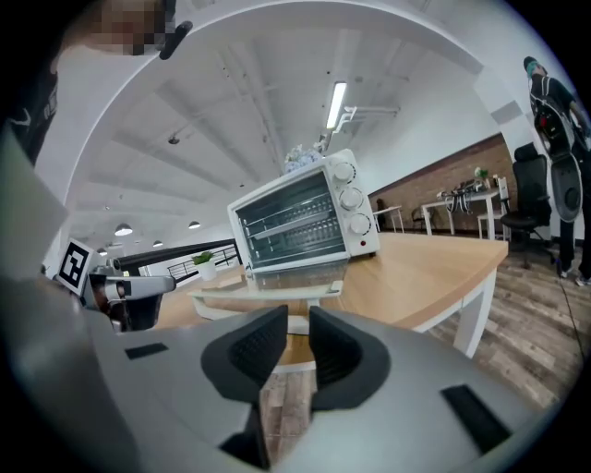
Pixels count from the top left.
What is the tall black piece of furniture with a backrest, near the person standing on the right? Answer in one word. Chair
Compute the depth of the point at (417,259) in camera coordinates. I'd estimate 0.24 meters.
Seen from the camera, which is farther off, the point at (253,178) or the oven at (300,223)? I think the point at (253,178).
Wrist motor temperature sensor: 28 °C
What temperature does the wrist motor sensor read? 28 °C
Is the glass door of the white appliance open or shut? The glass door is shut.
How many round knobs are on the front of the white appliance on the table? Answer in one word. Three
For this image, determine the depth of the point at (229,169). Depth: 4.47 meters.
